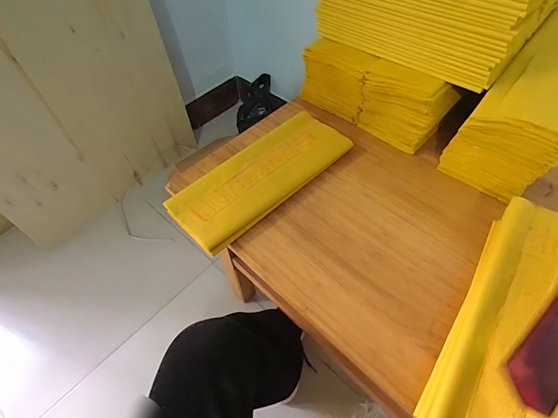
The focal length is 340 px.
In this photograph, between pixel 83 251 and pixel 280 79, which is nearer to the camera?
pixel 83 251

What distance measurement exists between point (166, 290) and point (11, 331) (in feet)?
1.509

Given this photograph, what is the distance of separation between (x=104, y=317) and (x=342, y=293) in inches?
38.27

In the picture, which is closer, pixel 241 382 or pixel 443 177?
pixel 241 382

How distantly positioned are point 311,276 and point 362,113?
0.331 meters

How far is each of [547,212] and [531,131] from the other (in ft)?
0.344

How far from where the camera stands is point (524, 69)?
0.494 metres

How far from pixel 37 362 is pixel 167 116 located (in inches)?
35.77

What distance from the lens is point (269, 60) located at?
1.413 meters

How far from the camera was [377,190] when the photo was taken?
1.823ft

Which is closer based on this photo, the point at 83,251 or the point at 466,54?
the point at 466,54

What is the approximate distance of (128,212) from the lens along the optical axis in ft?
3.532

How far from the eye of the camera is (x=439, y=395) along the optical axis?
32.7 centimetres

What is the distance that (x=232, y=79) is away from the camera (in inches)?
53.60

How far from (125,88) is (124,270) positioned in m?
0.577

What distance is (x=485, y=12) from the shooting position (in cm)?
45.9

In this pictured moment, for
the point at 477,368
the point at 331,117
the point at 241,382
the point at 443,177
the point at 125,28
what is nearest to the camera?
the point at 477,368

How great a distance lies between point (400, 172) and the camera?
0.577 metres

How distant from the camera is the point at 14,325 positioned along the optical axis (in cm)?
102.4

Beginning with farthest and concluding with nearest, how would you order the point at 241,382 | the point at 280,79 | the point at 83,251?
the point at 280,79
the point at 83,251
the point at 241,382

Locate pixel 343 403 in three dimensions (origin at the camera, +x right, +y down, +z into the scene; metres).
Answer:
(0.148, 0.447, 0.772)

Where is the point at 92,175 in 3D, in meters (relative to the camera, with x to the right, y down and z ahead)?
(-0.609, -0.111, 1.098)

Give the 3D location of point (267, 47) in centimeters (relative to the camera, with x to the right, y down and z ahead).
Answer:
(-4.8, -66.4, 137.9)
